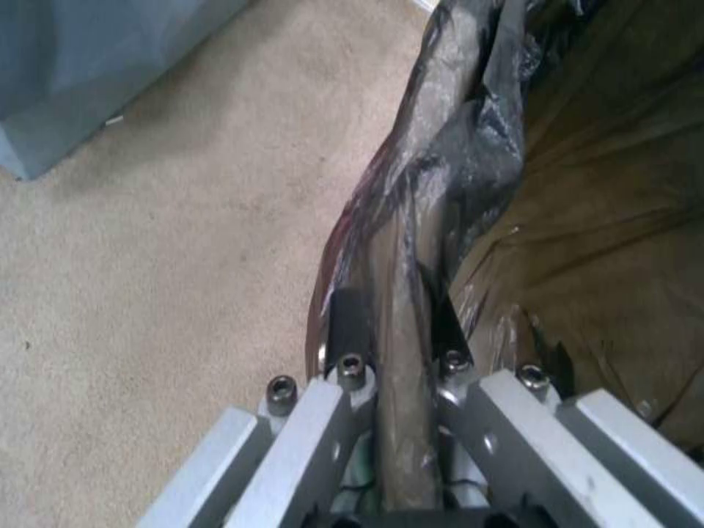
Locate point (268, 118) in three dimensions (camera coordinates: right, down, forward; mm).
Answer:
(-119, -162, 513)

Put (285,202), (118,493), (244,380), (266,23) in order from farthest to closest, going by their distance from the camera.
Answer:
(266,23) → (285,202) → (244,380) → (118,493)

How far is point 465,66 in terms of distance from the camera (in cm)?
13.2

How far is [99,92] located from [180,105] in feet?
0.346

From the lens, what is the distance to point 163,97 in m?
0.473

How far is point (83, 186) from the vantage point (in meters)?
0.390

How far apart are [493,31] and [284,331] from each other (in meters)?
0.307

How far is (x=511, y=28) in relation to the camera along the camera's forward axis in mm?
135

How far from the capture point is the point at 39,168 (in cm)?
36.9

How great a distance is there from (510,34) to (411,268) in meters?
0.083

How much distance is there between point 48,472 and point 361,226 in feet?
1.043

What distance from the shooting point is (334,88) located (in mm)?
586

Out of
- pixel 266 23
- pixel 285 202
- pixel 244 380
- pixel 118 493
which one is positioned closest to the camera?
pixel 118 493

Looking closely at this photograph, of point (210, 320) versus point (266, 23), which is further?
point (266, 23)

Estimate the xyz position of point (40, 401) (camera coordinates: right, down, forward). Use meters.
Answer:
(-0.263, 0.084, 0.300)

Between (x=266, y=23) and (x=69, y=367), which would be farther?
(x=266, y=23)

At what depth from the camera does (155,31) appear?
13.03 inches

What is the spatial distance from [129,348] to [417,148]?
32.8 cm

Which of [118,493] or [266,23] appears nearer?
[118,493]

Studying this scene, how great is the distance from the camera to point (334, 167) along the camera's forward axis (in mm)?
512

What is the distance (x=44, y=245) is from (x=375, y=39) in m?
0.574

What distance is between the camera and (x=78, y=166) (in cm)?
39.8

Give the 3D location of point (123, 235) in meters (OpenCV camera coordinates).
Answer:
(-0.244, -0.027, 0.381)
